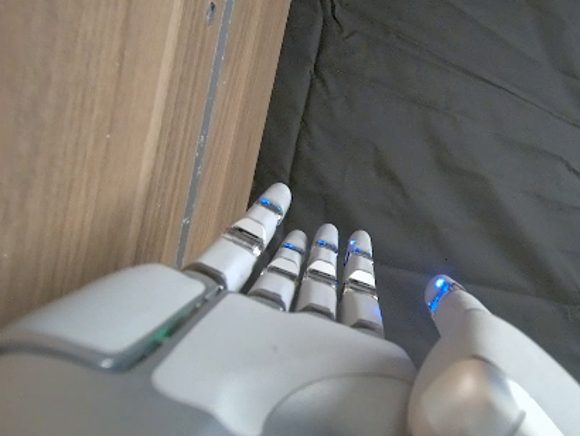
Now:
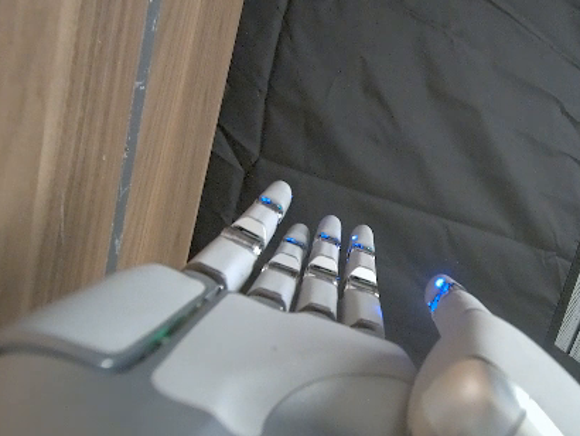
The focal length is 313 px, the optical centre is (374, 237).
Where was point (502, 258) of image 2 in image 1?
[527, 317]
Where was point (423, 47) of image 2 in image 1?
[429, 128]
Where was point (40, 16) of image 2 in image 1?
[120, 211]
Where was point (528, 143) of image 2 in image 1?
[539, 202]
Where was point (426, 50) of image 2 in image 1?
[432, 130]
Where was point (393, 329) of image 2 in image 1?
hidden
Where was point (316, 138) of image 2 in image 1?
[334, 219]
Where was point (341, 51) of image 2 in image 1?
[354, 140]
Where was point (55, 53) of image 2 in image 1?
[128, 231]
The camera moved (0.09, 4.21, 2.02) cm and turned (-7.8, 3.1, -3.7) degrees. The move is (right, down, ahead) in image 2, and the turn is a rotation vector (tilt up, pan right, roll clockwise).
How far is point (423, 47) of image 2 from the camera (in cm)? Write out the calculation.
Same point in image 1: (429, 128)
Lens distortion: small, but non-square pixels can throw off triangulation
Depth by eye ≈ 54.4 cm
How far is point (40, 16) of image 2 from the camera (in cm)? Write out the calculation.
Same point in image 1: (120, 211)
Lens distortion: small, but non-square pixels can throw off triangulation
Depth by eye ≈ 13.0 cm
